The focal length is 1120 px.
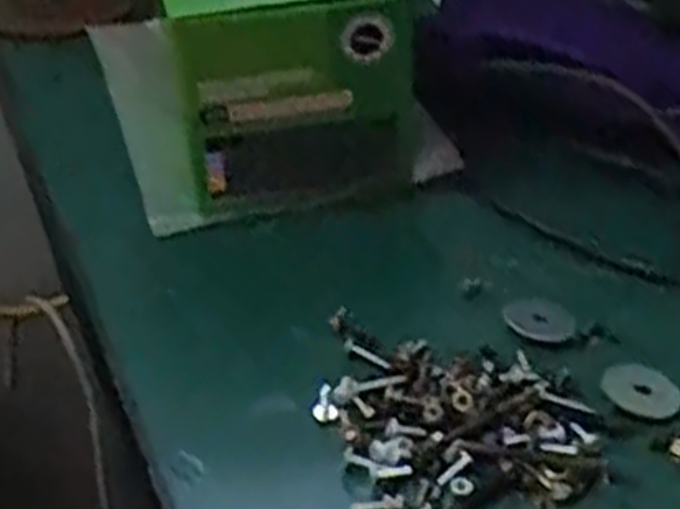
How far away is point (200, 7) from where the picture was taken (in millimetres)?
458

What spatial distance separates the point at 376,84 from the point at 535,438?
0.582 feet

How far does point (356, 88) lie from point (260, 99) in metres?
0.043

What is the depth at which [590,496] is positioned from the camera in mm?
382

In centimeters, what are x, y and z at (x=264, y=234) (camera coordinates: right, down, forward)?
(-3.5, -0.9, 51.7)

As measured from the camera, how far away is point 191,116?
47.7cm

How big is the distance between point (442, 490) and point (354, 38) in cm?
19.3

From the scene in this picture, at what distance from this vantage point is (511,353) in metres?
0.433

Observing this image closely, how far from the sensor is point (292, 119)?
492 millimetres

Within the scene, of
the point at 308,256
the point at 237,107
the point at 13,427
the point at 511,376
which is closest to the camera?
the point at 511,376

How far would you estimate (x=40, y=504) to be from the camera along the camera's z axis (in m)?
1.098

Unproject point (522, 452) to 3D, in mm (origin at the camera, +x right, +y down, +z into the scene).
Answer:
(63, 68, 392)

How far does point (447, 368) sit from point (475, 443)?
39mm

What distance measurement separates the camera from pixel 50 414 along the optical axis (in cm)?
100.9

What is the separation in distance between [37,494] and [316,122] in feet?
2.354

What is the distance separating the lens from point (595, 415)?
40.8cm

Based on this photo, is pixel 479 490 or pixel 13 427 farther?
pixel 13 427

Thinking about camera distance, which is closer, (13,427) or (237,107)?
(237,107)

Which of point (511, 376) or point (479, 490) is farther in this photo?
point (511, 376)

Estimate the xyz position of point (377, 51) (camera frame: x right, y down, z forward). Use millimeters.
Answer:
(16, -87, 480)

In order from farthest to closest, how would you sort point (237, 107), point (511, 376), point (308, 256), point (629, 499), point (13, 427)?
point (13, 427)
point (308, 256)
point (237, 107)
point (511, 376)
point (629, 499)

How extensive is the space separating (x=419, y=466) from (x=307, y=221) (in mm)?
169

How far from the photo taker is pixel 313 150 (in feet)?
1.661
